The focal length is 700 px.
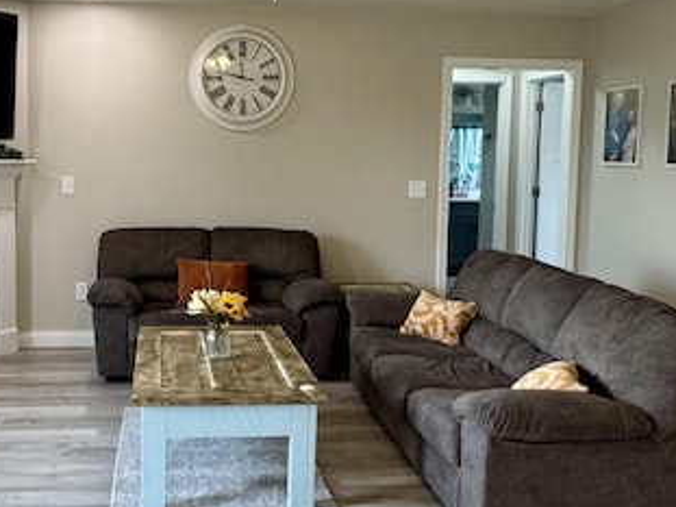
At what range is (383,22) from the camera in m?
5.14

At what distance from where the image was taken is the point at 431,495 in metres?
3.14

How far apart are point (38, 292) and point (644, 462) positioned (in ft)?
12.6

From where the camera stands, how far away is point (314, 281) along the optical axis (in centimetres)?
467

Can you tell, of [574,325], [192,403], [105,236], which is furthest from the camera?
[105,236]

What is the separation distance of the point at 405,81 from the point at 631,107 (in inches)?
59.1

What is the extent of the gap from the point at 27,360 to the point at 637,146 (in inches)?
172

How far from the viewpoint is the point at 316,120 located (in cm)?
513

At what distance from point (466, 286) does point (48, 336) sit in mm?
2902

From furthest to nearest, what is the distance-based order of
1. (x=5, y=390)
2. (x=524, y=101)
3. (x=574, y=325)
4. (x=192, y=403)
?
1. (x=524, y=101)
2. (x=5, y=390)
3. (x=574, y=325)
4. (x=192, y=403)

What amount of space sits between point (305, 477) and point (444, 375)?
948mm

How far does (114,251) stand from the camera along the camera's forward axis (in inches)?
184

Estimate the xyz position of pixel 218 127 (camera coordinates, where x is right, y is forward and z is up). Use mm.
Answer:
(-881, 4967, 921)

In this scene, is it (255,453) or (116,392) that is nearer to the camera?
(255,453)

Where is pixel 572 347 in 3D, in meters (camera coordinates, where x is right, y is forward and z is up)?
(0.97, 3.27, -0.39)

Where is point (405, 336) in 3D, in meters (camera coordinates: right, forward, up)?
(0.35, 4.13, -0.45)

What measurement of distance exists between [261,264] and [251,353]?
158 centimetres

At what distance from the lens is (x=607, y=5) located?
16.8ft

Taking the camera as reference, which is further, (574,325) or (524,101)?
(524,101)

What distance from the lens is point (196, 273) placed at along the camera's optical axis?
180 inches

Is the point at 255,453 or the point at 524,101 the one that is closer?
the point at 255,453

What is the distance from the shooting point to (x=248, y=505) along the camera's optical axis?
288 centimetres

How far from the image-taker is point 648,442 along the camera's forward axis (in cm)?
276
